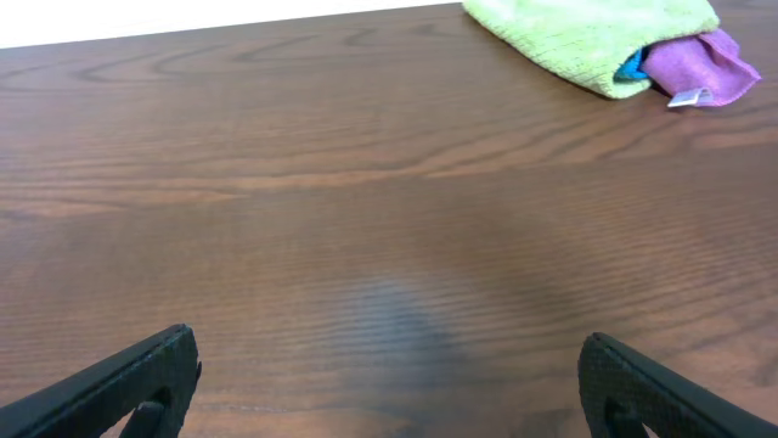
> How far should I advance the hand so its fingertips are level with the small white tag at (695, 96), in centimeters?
27.5
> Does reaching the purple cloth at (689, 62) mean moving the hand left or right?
right
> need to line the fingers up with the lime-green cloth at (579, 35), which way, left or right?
right
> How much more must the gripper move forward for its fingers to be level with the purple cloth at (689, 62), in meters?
0.301
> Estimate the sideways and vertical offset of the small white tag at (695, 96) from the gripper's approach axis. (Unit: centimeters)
right: 26.2 / up: 2.6
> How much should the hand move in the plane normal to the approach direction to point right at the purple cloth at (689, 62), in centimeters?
right: 26.7 / up: 5.2
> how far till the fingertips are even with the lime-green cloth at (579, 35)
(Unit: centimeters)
34.7
